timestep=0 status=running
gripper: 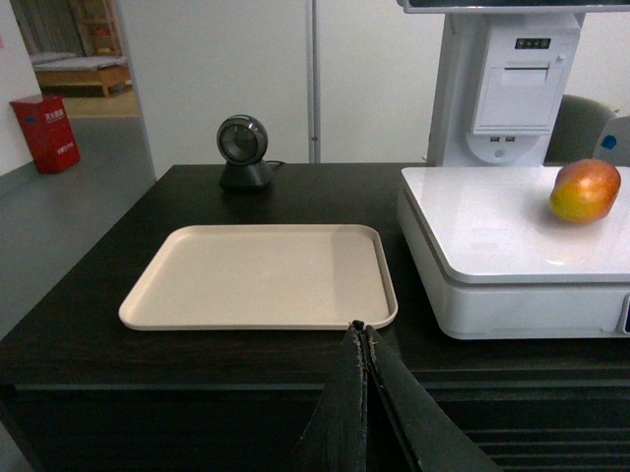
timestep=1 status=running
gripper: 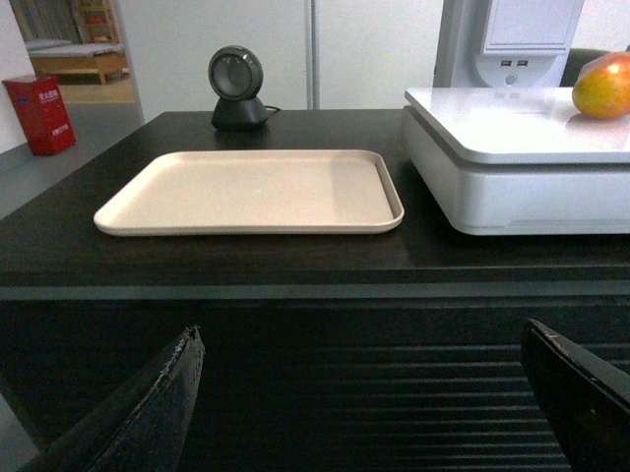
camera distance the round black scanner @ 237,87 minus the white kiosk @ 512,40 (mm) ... 127
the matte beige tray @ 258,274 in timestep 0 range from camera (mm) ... 507
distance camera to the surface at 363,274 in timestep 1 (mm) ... 330
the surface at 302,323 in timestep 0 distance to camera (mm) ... 411
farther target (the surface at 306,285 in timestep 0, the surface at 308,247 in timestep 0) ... surface at 308,247 in timestep 0
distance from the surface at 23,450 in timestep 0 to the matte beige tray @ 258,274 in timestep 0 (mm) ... 307
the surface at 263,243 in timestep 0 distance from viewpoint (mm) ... 570
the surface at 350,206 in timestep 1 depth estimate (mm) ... 424
